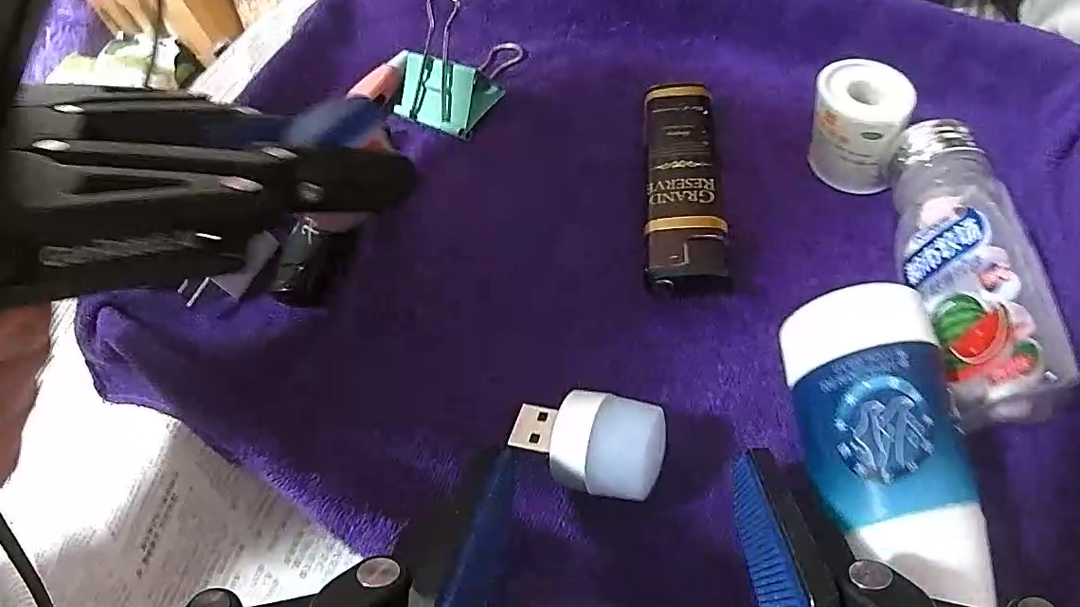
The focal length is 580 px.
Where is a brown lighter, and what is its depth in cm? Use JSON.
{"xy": [684, 187], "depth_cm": 16.4}
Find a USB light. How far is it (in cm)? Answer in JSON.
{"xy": [613, 444], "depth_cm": 12.1}
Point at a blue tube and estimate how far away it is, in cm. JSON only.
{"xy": [883, 428], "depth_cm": 10.0}
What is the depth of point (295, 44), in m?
0.222
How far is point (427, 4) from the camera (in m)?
0.227
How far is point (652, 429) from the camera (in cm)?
12.3
